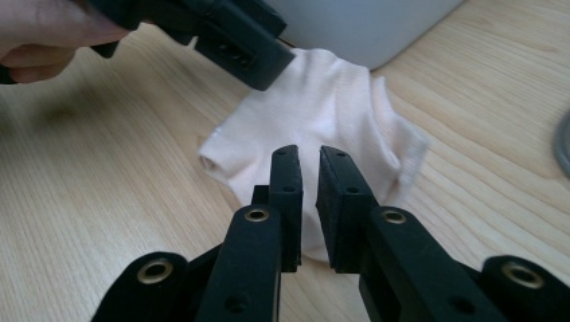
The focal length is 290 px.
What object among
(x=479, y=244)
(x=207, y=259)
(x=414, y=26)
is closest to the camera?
(x=207, y=259)

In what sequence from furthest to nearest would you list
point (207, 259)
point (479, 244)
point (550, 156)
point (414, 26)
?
point (414, 26) → point (550, 156) → point (479, 244) → point (207, 259)

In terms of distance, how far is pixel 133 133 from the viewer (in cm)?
17.3

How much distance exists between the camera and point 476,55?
199 mm

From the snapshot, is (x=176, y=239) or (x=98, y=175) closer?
(x=176, y=239)

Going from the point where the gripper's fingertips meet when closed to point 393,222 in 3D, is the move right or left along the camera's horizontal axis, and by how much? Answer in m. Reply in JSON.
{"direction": "right", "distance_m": 0.017}

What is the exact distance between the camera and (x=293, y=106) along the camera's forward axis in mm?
130

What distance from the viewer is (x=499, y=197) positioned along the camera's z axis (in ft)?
0.463

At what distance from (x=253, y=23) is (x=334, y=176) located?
7.8cm

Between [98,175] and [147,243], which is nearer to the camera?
[147,243]

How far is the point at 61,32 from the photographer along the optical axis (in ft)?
0.363

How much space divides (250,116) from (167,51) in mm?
124

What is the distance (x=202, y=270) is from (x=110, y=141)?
14.0 cm

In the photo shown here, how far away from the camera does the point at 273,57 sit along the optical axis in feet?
0.424

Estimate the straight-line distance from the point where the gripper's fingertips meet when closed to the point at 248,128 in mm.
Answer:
38

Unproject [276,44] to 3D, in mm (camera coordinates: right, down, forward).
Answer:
(-4, -50, 126)

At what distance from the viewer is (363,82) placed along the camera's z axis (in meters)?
0.134

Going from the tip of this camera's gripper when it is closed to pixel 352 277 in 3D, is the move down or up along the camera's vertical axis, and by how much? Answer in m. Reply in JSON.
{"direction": "down", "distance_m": 0.043}

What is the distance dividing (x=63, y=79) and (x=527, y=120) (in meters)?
0.297

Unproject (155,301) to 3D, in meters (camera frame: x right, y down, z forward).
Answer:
(-0.023, 0.025, 0.052)

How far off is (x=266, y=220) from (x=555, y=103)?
0.201m

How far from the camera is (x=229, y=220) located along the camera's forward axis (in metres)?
0.140

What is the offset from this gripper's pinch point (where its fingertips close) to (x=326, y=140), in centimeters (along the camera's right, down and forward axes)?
(0.8, -1.5, 0.8)

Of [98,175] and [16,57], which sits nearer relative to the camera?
[16,57]

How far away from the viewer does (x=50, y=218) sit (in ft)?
0.476

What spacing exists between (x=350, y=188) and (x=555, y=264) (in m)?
0.115

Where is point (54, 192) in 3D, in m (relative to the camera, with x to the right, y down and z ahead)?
(-0.121, 0.017, 0.153)
